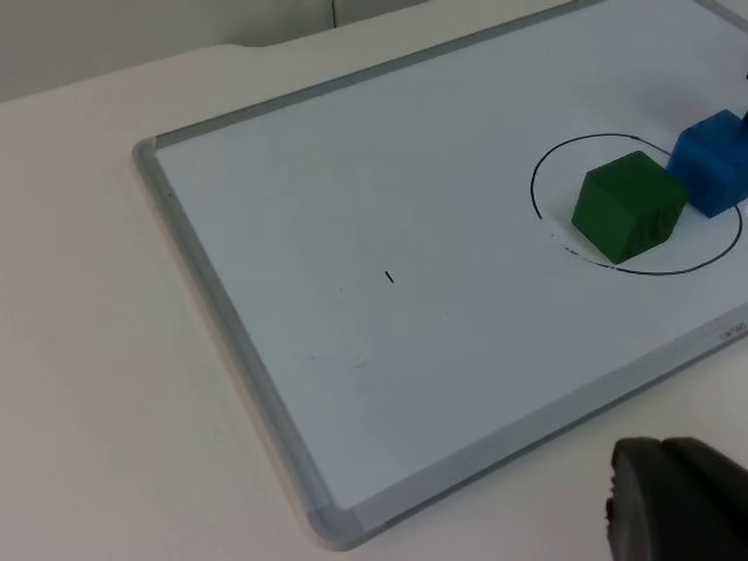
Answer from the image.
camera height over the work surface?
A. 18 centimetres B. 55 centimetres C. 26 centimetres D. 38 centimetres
D
